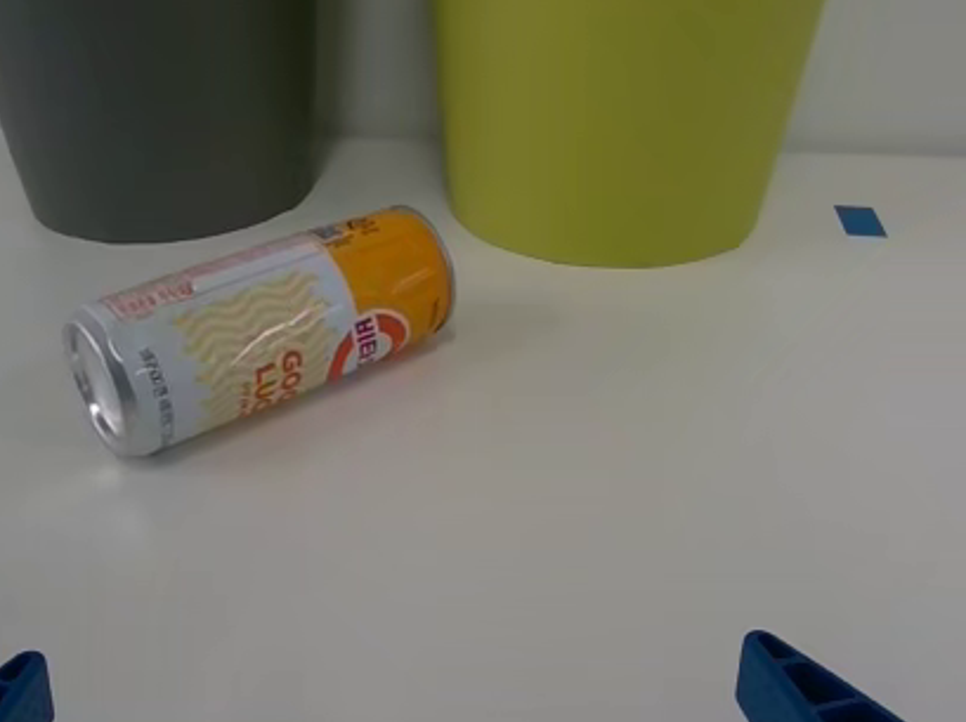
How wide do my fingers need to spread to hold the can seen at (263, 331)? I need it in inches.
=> approx. 2 in
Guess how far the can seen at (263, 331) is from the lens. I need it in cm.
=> approx. 30 cm
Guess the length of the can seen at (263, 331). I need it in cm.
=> approx. 14 cm
